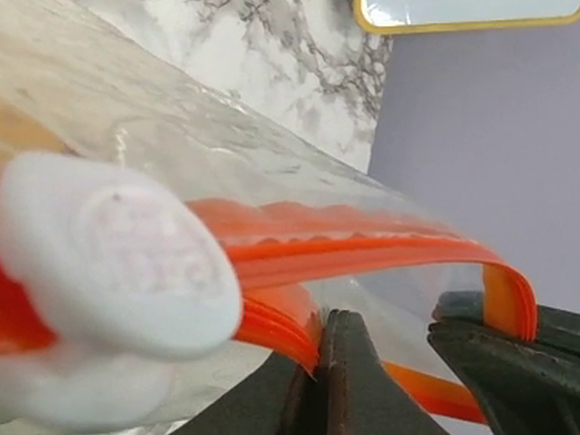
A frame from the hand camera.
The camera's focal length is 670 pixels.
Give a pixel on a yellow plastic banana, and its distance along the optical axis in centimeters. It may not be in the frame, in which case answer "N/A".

N/A

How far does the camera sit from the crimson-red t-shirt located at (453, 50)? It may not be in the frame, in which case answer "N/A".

N/A

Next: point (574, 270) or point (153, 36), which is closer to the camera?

Point (153, 36).

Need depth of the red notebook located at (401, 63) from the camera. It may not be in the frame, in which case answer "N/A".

N/A

